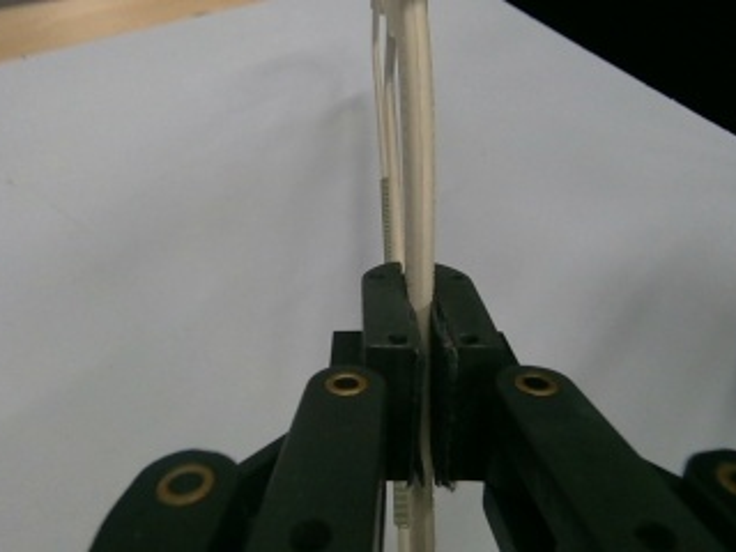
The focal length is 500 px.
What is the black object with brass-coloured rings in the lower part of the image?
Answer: It is a mechanical gripper.
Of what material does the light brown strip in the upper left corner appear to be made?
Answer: It appears to be made of wood.
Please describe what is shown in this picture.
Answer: A black gripper holds a slender, cream-coloured object upright in front of a plain, pale surface.
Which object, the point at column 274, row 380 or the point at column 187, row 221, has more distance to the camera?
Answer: point at column 187, row 221
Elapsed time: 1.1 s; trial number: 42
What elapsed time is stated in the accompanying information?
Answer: 1.1 s
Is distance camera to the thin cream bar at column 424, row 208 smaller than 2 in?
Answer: No
